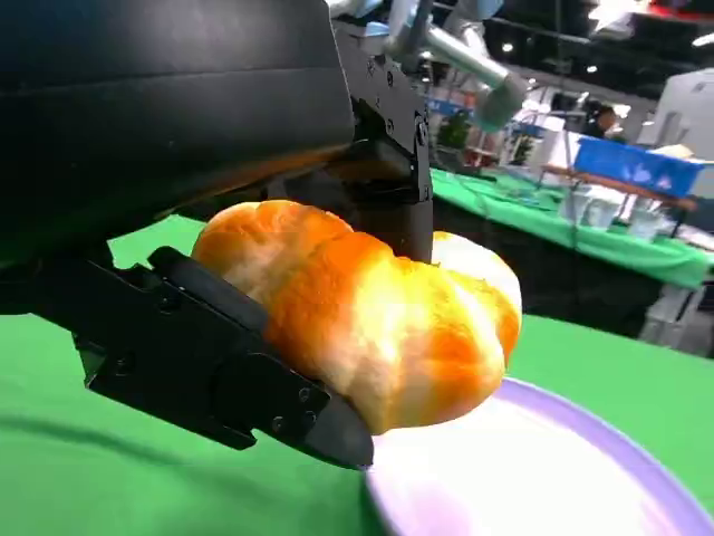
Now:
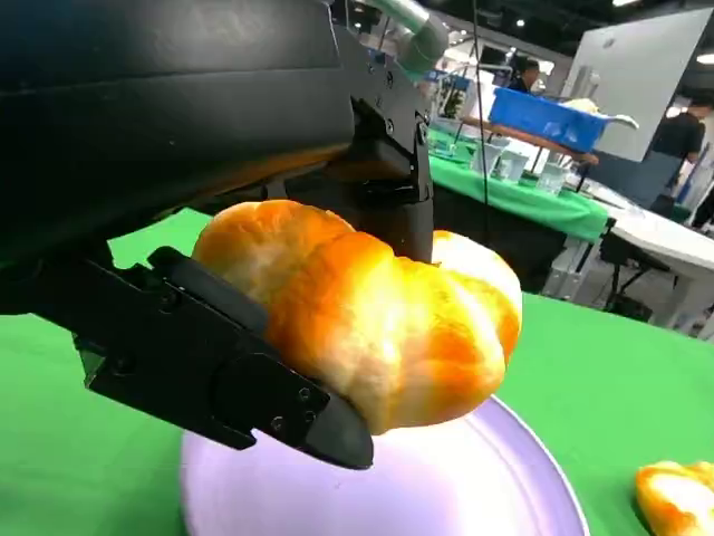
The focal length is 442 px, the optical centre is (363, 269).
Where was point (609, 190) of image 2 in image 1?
[708, 235]
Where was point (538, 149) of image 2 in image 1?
[625, 195]
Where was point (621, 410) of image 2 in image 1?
out of view
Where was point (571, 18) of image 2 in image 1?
[649, 62]
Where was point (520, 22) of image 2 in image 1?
[591, 69]
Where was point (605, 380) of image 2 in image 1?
out of view
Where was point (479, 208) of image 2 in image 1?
[565, 253]
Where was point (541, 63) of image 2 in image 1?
[616, 106]
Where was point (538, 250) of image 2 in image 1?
[631, 297]
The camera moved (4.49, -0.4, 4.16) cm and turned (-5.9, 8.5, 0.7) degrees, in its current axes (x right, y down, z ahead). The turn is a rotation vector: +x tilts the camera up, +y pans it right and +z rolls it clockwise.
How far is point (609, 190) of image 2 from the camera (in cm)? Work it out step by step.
Same point in image 1: (708, 235)
Lens distortion: too large to triangulate
Depth: about 143.7 cm
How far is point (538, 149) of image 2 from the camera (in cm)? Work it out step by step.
Same point in image 1: (625, 195)
Lens distortion: small
With the camera's turn undone = (625, 195) rotated by (5.9, -8.5, -0.7) degrees = (546, 152)
Shift in x = 546 - 538 = 8 px, too small to triangulate
Depth: about 97.9 cm
